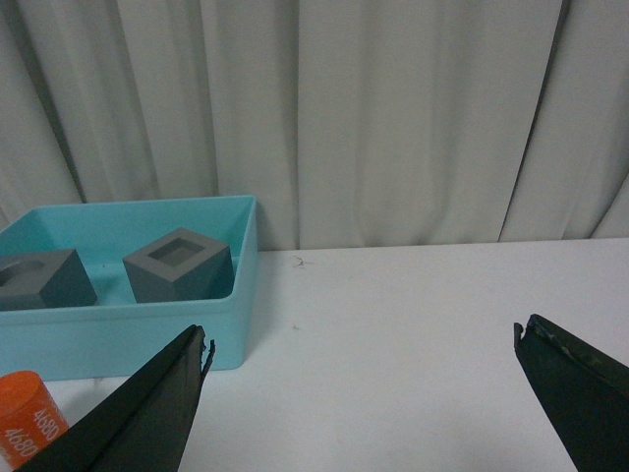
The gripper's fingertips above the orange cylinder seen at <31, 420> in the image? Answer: Yes
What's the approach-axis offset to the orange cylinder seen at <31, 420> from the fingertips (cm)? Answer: 11.6 centimeters
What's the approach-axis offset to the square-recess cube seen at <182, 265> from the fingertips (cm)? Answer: 29.5 centimeters
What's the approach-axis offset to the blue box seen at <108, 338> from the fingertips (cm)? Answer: 20.6 centimeters
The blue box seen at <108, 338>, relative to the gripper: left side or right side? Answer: Left
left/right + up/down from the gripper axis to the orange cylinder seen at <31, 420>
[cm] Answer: Left by 23.1 centimeters and down by 20.5 centimeters
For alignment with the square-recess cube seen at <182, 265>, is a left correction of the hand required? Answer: Yes
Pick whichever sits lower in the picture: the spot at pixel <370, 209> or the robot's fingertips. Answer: The robot's fingertips
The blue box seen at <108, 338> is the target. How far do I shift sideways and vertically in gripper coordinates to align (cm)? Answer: Left by 21.2 centimeters and down by 20.5 centimeters
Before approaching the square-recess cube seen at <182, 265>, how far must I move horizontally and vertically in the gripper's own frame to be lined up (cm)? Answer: Left by 16.0 centimeters and down by 17.8 centimeters
